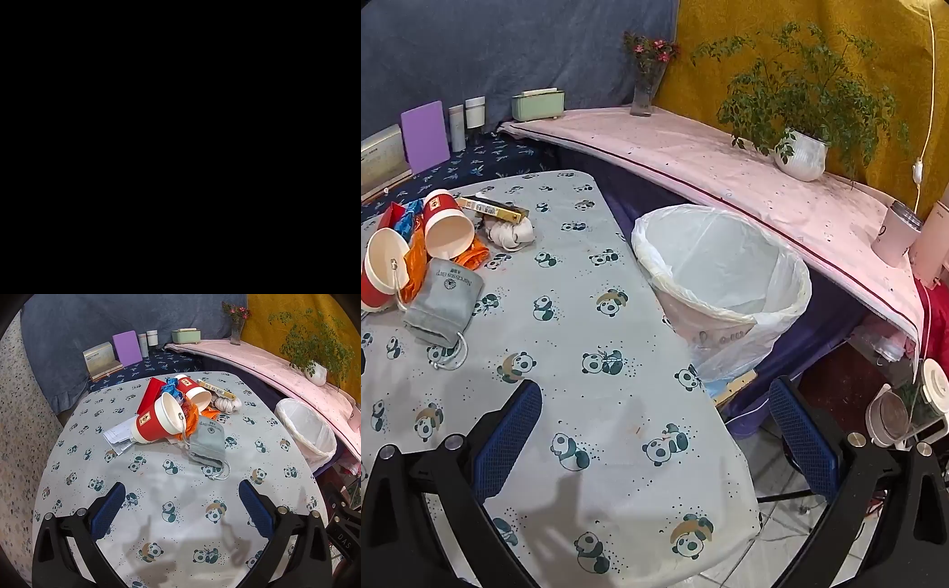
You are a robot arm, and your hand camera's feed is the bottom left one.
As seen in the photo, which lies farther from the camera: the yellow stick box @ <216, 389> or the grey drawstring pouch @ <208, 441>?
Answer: yellow stick box
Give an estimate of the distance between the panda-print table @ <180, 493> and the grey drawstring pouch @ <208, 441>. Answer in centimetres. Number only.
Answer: 10.6
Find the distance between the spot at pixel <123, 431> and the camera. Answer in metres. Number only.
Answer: 0.278
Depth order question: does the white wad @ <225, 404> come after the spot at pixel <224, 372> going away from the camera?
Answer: No
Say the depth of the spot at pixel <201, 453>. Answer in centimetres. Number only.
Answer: 22.6
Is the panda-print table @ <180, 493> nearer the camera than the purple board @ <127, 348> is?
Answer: Yes
